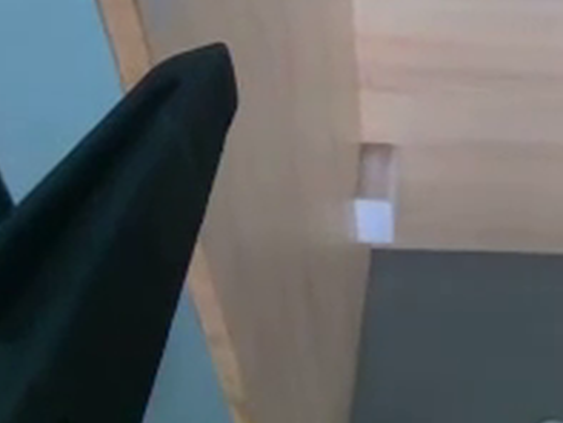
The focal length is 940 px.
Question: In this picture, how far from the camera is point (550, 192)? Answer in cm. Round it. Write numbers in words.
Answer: one hundred fourteen centimetres

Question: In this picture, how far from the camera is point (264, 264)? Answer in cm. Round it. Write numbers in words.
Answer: sixty-one centimetres

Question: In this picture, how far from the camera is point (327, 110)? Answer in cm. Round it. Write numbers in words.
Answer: eighty-two centimetres

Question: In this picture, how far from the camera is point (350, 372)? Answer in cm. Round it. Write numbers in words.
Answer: one hundred thirteen centimetres

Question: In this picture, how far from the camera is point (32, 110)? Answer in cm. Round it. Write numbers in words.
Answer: one hundred sixty-three centimetres

